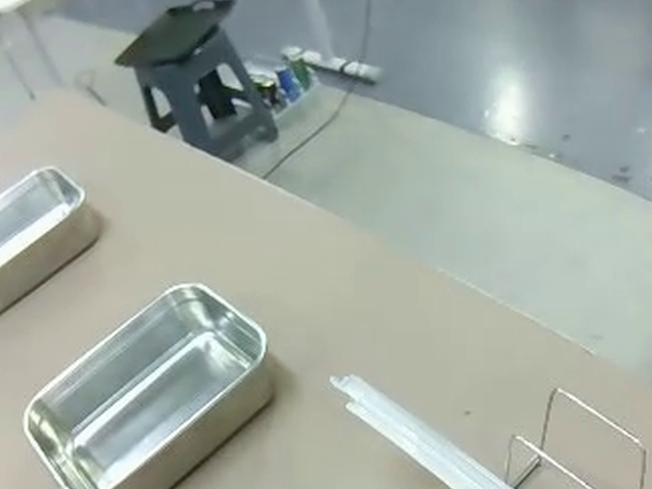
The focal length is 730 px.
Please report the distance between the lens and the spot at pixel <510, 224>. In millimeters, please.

Its depth is about 1939 millimeters.

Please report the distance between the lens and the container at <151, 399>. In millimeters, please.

Its depth is about 586 millimeters.

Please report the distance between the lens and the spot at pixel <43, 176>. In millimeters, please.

Its depth is about 812 millimeters.

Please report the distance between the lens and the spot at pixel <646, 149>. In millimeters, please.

Its depth is about 2031 millimeters.

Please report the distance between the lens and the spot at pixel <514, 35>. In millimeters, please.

Its depth is about 2663 millimeters.

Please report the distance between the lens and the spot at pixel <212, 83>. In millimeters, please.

Its depth is about 2506 millimeters.

